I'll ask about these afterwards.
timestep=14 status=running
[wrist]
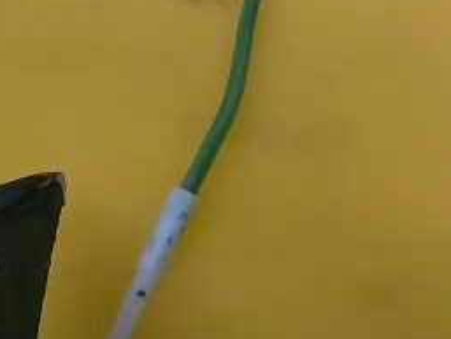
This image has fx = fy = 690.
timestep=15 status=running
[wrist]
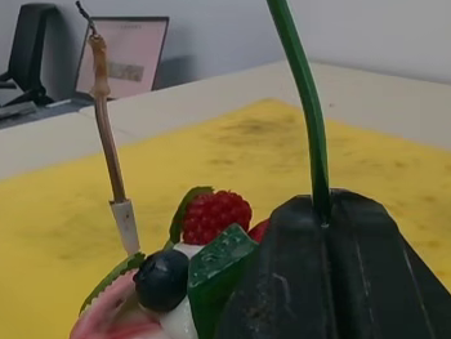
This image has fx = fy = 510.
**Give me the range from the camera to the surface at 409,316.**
0.062 metres.

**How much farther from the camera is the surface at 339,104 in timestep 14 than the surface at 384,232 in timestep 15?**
0.050 metres.

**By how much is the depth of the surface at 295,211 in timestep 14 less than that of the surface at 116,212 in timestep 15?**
0.028 metres.

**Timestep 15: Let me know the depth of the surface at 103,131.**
0.149 metres.

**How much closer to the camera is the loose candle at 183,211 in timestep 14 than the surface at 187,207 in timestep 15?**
0.027 metres.

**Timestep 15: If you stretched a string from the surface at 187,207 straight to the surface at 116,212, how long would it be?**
0.021 metres.

